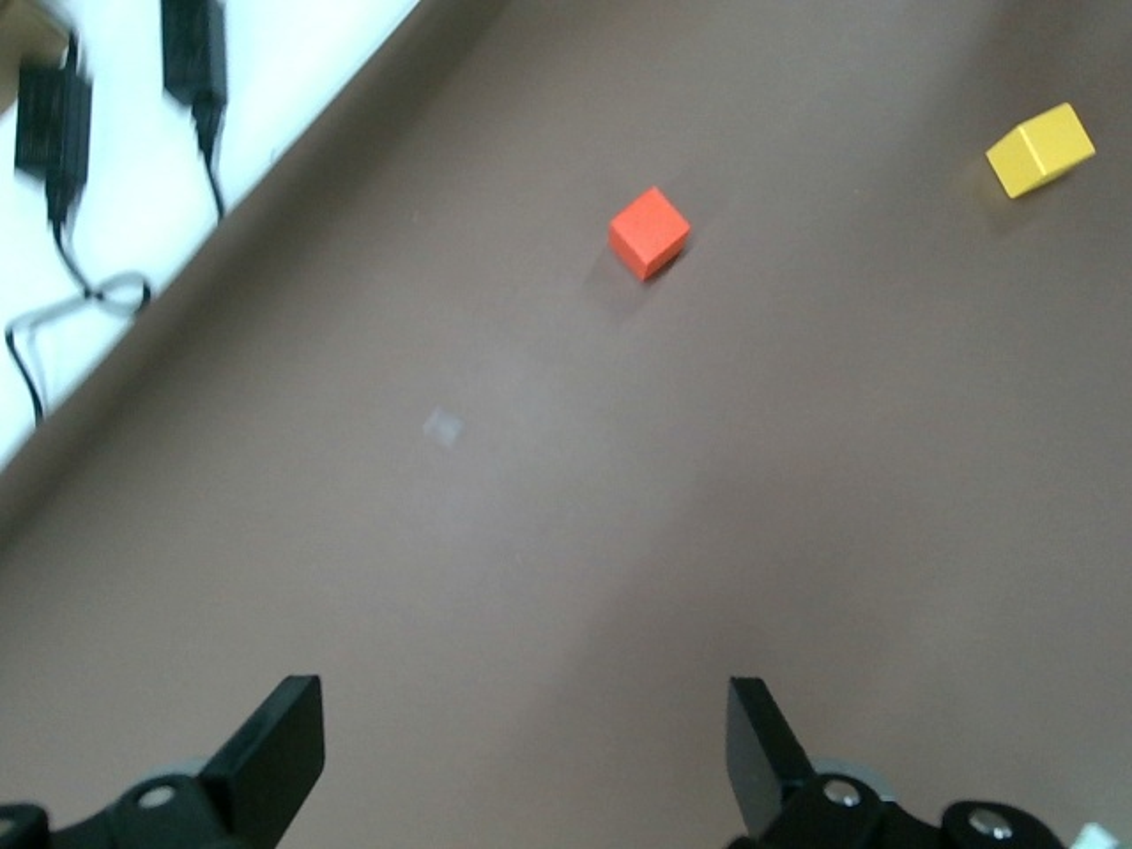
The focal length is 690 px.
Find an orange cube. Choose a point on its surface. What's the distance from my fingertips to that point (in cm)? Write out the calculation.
Where the fingertips would meet: pixel (528, 691), depth ≈ 16.4 cm
Orange cube: pixel (650, 230), depth ≈ 57.9 cm
Forward = object depth - fingertip depth = 57.9 - 16.4 = 41.5 cm
Right of the fingertips ≈ 7.7 cm
Down from the fingertips ≈ -23.2 cm
Straight-line distance = sqrt(forward^2 + right^2 + down^2) = sqrt(41.5^2 + 7.7^2 + (-23.2)^2) = 48.2 cm
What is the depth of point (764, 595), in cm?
59.3
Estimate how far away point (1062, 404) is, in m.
0.606
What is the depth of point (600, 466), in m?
0.604
